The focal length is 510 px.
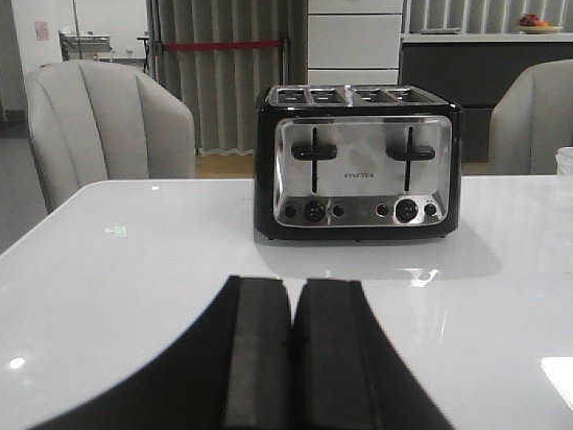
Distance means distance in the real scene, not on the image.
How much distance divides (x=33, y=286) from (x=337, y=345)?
55.8cm

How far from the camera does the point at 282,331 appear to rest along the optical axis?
3.80 inches

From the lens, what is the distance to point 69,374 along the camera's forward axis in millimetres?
424

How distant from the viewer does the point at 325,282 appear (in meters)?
0.113

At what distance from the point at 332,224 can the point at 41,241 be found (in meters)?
0.387

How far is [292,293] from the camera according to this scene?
0.545 meters

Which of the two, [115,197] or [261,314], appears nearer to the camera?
[261,314]

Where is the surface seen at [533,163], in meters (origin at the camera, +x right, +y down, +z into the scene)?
(0.839, -0.176, 1.729)

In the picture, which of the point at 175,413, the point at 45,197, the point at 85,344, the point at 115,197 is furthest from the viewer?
the point at 45,197

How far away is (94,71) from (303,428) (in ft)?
5.393

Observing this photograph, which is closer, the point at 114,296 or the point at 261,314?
the point at 261,314

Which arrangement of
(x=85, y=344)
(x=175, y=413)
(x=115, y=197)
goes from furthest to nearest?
(x=115, y=197)
(x=85, y=344)
(x=175, y=413)

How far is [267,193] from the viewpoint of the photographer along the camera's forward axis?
641 mm

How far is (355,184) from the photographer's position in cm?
63.7

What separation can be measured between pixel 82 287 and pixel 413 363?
1.165ft

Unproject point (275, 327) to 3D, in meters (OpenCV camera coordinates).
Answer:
(-0.002, 0.021, 0.097)

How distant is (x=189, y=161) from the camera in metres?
1.679

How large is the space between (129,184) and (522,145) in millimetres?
1330

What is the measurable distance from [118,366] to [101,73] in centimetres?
131.2

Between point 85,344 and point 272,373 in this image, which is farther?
point 85,344

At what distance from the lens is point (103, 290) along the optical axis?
1.829ft

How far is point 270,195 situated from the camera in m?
0.640

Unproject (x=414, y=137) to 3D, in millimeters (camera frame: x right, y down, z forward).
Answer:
(156, -95, 618)
